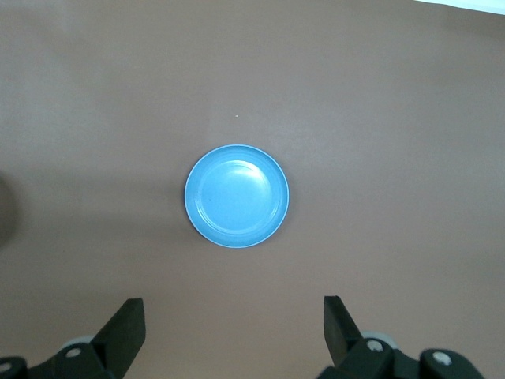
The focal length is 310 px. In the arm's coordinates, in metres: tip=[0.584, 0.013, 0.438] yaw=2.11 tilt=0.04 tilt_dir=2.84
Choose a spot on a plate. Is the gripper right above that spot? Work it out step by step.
Plate: pixel (237, 189)
Where the gripper would land: (239, 201)
Gap right in the picture ≈ -0.003 m
Gap up in the picture ≈ 0.024 m
Picture right, in the arm's axes = (cos(yaw), sin(yaw)) = (cos(2.11), sin(2.11)) = (-0.513, 0.858)
Picture up, in the arm's axes = (-sin(yaw), cos(yaw)) = (-0.858, -0.513)
Move = gap right * picture right + gap up * picture up = -0.003 * (-0.513, 0.858) + 0.024 * (-0.858, -0.513) = (-0.019, -0.015) m
New position = tip + move = (0.584, 0.013) + (-0.019, -0.015) = (0.565, -0.002) m
Distance to move = sqrt((-0.019)^2 + (-0.015)^2) = 0.024 m
Lined up (within 0.02 m)? 0.024 >= 0.02, so no
